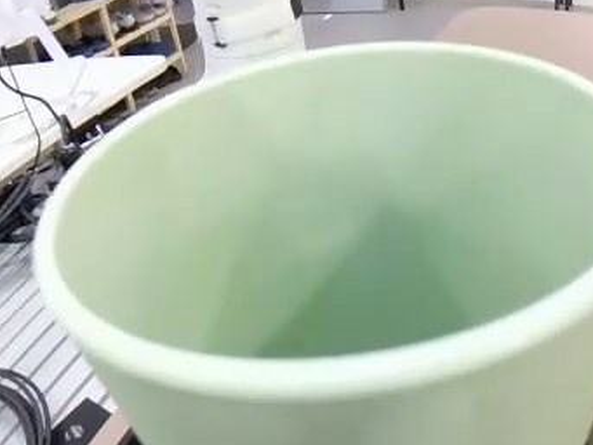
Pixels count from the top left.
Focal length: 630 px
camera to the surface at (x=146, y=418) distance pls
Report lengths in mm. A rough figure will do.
approximately 64 mm
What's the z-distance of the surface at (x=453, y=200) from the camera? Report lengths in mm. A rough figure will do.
approximately 113 mm
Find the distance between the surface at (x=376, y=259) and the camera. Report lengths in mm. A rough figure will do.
approximately 125 mm
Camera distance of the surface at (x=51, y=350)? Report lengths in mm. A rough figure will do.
approximately 542 mm
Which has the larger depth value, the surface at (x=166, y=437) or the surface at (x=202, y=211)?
the surface at (x=202, y=211)
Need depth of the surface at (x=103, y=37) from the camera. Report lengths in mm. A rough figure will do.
approximately 3026 mm
